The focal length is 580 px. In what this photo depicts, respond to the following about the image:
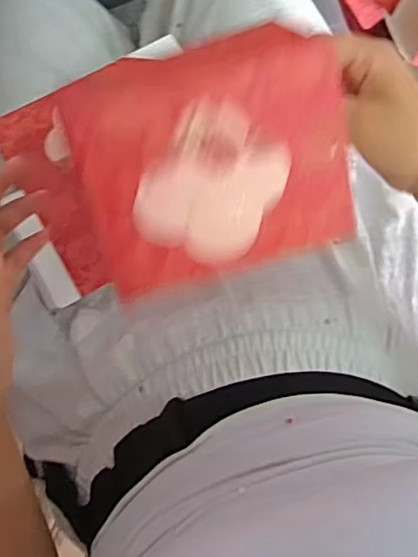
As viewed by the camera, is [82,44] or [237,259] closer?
[237,259]

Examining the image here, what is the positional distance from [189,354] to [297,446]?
97mm

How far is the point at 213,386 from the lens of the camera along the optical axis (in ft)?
1.203

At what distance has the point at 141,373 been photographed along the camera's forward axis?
15.27 inches

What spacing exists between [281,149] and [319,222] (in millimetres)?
45

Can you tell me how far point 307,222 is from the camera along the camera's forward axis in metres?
0.298

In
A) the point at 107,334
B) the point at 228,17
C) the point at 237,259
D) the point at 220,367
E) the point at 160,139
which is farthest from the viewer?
the point at 228,17

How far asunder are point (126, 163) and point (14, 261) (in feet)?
0.468

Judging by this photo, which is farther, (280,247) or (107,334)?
(107,334)

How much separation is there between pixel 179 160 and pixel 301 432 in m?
0.163

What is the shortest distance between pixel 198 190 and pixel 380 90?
13.4 centimetres

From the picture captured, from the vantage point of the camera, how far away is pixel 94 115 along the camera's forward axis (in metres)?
0.246

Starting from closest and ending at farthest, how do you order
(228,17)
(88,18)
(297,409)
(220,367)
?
(297,409)
(220,367)
(228,17)
(88,18)

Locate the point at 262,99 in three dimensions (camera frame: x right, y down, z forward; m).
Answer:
(0.024, -0.083, 0.264)

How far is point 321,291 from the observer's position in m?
0.398

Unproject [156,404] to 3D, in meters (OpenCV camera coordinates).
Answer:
(-0.034, 0.081, 0.376)

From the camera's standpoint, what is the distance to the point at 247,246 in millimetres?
296

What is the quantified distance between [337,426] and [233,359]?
0.269 feet

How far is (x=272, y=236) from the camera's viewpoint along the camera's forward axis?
29.7 centimetres

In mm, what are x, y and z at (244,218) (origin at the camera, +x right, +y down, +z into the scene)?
(17, -30, 287)

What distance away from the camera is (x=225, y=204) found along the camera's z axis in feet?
0.921

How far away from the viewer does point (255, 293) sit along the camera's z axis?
1.303ft
